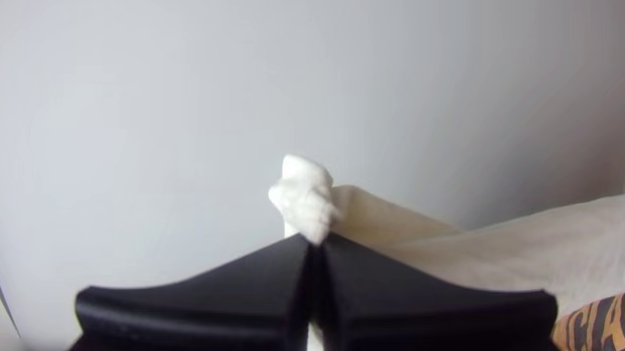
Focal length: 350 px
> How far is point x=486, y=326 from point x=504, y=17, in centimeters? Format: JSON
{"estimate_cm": 67.9}
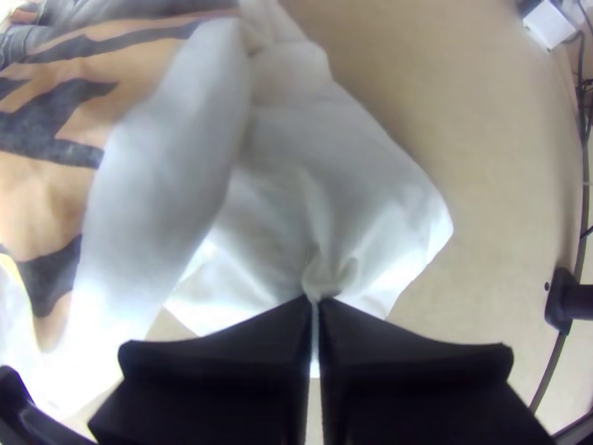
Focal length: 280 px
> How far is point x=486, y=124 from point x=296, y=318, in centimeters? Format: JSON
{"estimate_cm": 17.8}
